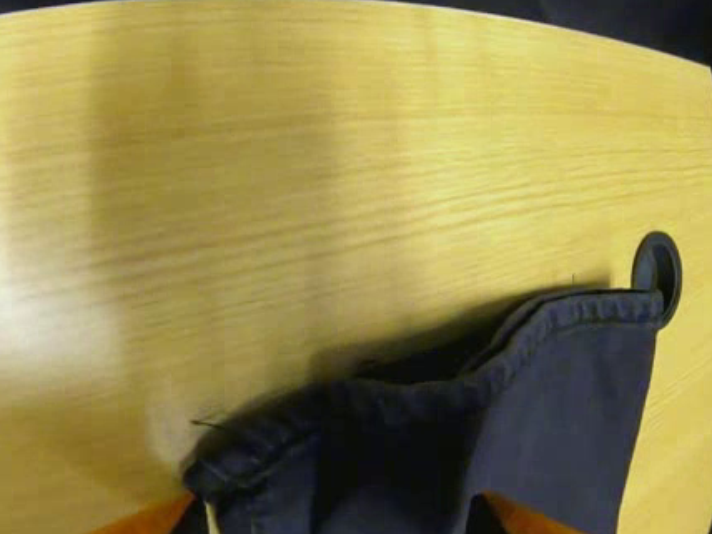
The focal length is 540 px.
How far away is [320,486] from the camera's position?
6.39 inches

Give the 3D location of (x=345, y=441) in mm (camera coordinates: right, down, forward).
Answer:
(-3, 64, 163)

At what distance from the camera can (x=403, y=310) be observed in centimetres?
19.4

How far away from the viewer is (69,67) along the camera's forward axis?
0.448ft

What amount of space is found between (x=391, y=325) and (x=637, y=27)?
0.427 m

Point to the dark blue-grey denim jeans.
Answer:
(426, 521)

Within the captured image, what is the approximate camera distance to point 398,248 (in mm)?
193

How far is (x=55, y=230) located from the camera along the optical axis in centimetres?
13.7

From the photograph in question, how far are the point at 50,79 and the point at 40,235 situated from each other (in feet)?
0.180

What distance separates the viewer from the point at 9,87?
5.03 inches

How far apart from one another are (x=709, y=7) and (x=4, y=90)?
0.488 metres

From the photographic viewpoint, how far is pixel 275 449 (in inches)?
5.98

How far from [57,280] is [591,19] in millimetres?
519

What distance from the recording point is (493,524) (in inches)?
5.00

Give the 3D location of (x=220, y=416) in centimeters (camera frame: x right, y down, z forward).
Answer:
(-4.4, 5.4, 16.1)
